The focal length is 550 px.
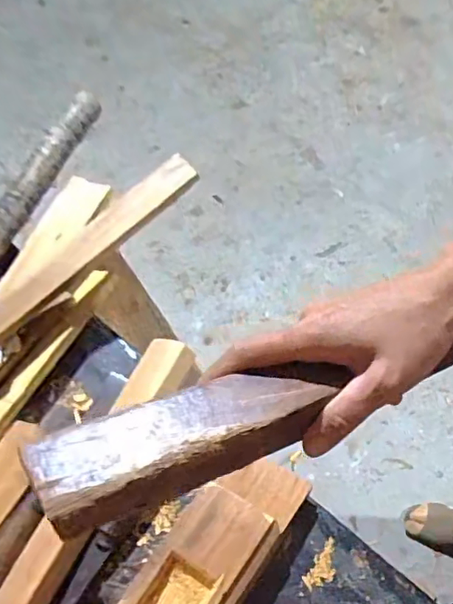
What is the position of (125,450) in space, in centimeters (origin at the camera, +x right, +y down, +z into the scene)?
(-4.8, 7.4, 27.4)

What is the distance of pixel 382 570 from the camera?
0.48m

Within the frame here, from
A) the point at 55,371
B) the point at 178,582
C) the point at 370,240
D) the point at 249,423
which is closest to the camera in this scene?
the point at 249,423

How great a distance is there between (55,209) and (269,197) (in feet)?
3.04

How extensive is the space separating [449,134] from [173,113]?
0.76 m

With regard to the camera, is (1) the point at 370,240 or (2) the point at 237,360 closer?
(2) the point at 237,360

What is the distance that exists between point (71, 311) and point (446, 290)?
463 millimetres

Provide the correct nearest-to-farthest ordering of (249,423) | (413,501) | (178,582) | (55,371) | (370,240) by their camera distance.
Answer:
(249,423) < (178,582) < (55,371) < (413,501) < (370,240)

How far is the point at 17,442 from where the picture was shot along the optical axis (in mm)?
592

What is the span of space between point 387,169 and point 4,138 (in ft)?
3.60

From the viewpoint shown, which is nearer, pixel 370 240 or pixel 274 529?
pixel 274 529

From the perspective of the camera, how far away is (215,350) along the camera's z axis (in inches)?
56.00

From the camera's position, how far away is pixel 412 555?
3.392ft

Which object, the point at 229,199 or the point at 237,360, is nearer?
the point at 237,360

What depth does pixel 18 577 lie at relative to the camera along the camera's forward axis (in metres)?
0.52

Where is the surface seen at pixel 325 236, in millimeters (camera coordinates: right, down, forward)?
(273, -154, 1523)

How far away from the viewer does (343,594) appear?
0.47m

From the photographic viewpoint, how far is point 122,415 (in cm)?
29.0

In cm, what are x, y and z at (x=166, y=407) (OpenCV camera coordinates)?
(-2.9, 5.7, 29.4)

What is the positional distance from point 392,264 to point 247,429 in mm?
1276

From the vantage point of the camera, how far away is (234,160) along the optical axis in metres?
1.67

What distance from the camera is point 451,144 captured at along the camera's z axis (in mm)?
1620

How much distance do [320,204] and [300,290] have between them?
0.26 m
